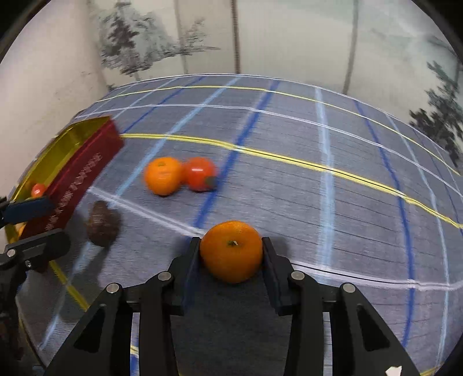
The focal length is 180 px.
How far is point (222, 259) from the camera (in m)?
0.094
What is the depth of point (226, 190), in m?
0.160
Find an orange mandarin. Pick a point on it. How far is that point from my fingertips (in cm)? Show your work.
Where the fingertips would meet: at (231, 245), depth ≈ 12.9 cm
Orange mandarin: at (231, 251), depth ≈ 9.4 cm
Ahead = object depth − fingertip depth = 9.4 − 12.9 = -3.5 cm
Right of the fingertips ≈ 0.0 cm
Down from the fingertips ≈ -0.7 cm
Straight-line distance = √(ahead² + right² + down²) = √((-3.5)² + 0.0² + (-0.7)²) = 3.6 cm
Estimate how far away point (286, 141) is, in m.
0.203
